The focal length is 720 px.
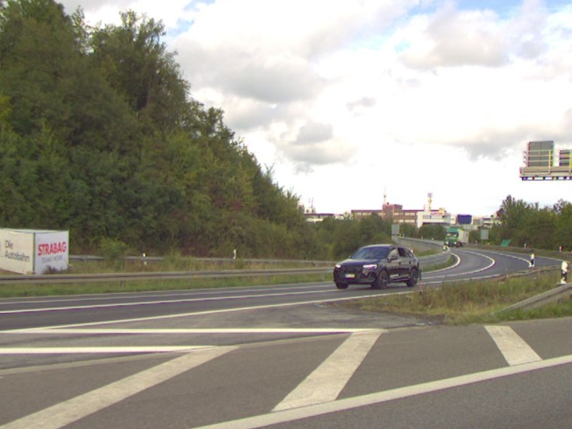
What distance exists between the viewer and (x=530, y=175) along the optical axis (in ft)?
152

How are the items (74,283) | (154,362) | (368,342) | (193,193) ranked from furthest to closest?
(193,193)
(74,283)
(368,342)
(154,362)

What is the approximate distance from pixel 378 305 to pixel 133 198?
1549 inches

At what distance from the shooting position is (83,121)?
60.2 m

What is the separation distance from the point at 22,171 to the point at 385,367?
44189 mm

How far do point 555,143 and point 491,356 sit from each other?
38629mm

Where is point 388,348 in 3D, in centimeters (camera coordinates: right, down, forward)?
(160, 204, 1146)

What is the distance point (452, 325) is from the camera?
1566 cm

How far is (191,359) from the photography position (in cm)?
1010

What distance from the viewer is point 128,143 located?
5969 centimetres

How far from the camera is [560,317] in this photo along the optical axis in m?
17.6

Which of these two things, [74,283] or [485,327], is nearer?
[485,327]

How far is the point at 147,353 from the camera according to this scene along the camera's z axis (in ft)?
34.0

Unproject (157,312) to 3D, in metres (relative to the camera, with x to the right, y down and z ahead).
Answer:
(-2.98, 2.19, 16.33)

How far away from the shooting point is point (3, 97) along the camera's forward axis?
5229cm

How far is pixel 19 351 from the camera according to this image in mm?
10410

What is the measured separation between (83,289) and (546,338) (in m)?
19.1

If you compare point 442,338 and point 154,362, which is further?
point 442,338

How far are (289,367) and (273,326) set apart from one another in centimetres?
486

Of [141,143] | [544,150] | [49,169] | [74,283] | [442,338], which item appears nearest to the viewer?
[442,338]

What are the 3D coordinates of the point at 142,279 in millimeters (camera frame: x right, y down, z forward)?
(-6101, 2636, 29878)

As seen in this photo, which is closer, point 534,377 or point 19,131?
point 534,377

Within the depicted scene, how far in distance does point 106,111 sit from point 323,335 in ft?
170
